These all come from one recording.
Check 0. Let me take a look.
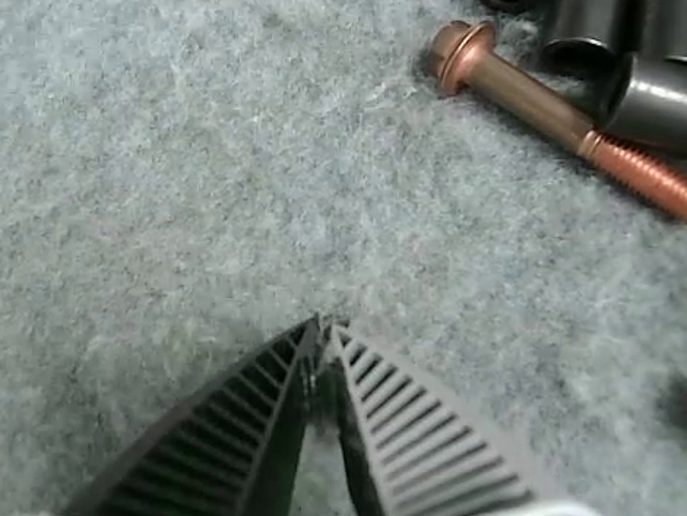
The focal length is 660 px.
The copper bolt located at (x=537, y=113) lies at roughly 15.5 centimetres from the camera.
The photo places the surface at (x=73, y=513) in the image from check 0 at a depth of 8.2 centimetres.
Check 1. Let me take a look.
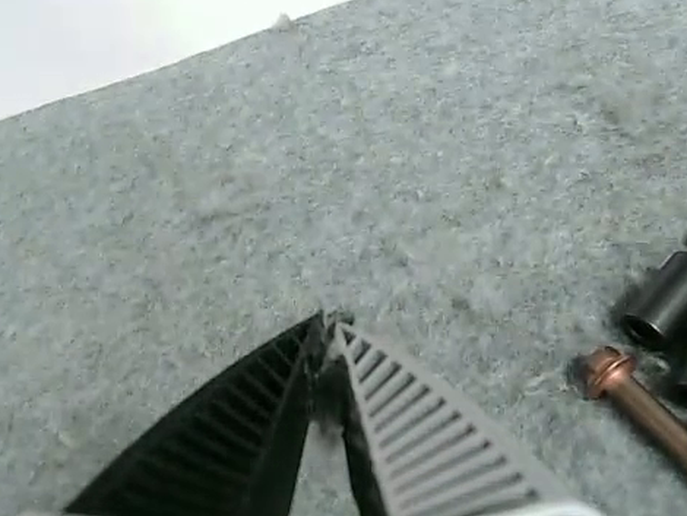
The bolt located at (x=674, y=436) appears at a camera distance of 20.3 centimetres.
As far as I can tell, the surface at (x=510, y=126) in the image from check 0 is 16.4 centimetres from the camera.
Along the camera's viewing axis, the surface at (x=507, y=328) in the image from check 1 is 25.2 centimetres out.
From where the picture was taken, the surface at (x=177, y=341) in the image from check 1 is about 29.6 centimetres away.
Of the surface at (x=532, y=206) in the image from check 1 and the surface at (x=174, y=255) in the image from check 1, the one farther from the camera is the surface at (x=174, y=255) in the image from check 1.
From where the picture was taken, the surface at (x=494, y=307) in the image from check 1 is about 26.0 centimetres away.
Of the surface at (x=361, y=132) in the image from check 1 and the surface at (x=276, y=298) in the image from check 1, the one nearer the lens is the surface at (x=276, y=298) in the image from check 1.
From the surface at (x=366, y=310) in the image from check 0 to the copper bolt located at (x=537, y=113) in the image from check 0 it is 6.2 centimetres.
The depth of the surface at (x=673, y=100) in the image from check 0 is 13.5 centimetres.
